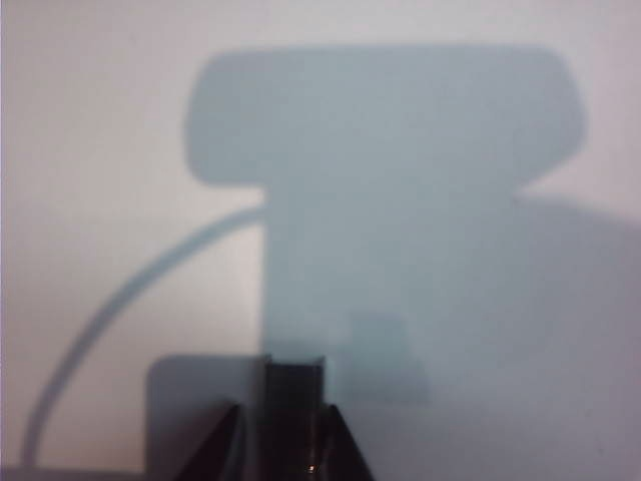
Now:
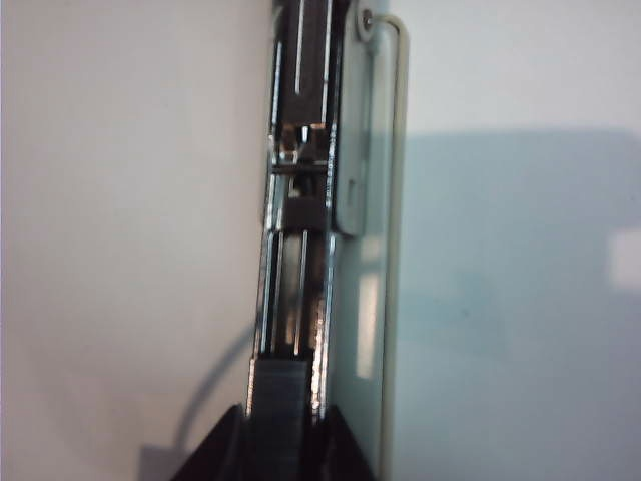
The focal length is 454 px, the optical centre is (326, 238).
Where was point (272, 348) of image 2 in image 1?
moved
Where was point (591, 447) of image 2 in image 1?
[47, 108]
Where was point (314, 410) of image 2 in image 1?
moved
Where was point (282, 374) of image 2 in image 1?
moved
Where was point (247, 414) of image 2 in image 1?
on the gripper
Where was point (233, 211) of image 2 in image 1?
out of view
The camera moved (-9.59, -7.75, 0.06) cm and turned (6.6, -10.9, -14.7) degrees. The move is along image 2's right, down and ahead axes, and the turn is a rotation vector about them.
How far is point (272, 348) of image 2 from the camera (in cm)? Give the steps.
Match in image 1: it moved, so can't triangulate
Depth by eye ~ 10.0 cm
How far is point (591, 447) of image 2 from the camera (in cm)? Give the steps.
Match in image 1: (47, 108)
Lens distortion: small
Corrected for the turn = (47, 108) rotated by (-6.6, 10.9, 14.7) degrees = (190, 123)
Parallax in x = 190 - 591 = -401 px
Pixels from centre = 190 - 326 = -136 px
Depth = (focal length * move right - pixels from centre * move ahead) / parallax = (454 * (-9.59) - (-136) * 0.06) / (-401) = (-4353.86 - (-8.16)) / (-401) = -4345.7 / (-401) = 10.8 cm
